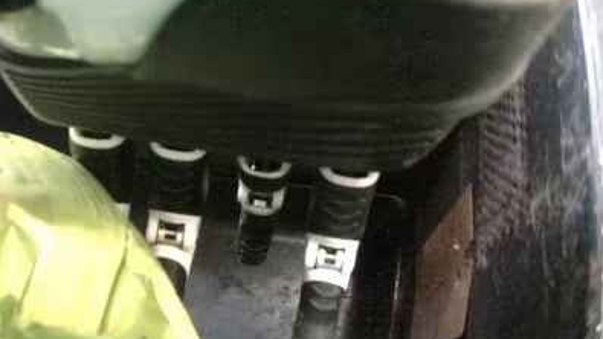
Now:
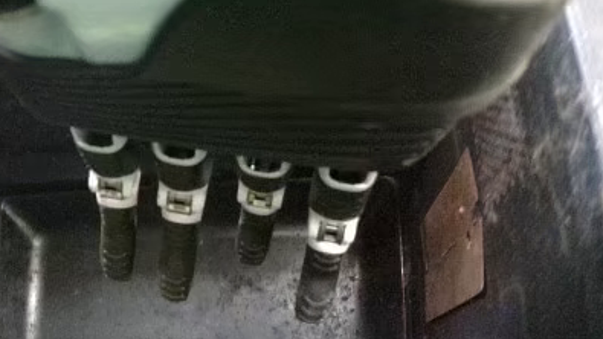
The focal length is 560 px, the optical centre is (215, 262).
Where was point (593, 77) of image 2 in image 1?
[602, 132]
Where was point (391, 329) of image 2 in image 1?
out of view
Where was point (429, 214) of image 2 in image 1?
[427, 244]
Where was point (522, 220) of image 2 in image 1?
[510, 270]
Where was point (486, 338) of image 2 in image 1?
out of view
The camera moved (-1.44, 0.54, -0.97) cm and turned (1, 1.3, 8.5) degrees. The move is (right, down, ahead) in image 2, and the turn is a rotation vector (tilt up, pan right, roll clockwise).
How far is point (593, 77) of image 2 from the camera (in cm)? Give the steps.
Same point in image 1: (602, 132)
Lens distortion: too large to triangulate
Depth ≈ 9.7 cm
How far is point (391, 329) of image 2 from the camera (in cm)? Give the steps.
Same point in image 1: out of view, so can't triangulate
Depth ≈ 36.1 cm
